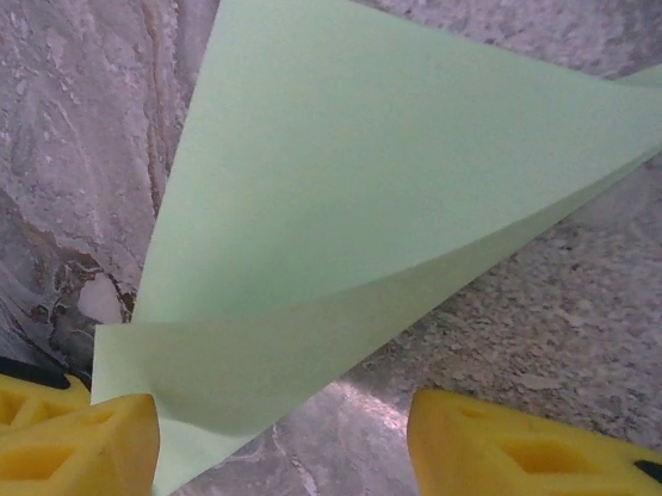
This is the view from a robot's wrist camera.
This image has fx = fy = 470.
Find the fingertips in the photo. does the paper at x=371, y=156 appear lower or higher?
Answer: Higher
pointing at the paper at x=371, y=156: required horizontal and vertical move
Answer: Right by 0.016 m, then up by 0.048 m
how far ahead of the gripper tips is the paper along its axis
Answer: 0.018 m
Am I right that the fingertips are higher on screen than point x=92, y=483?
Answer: Yes
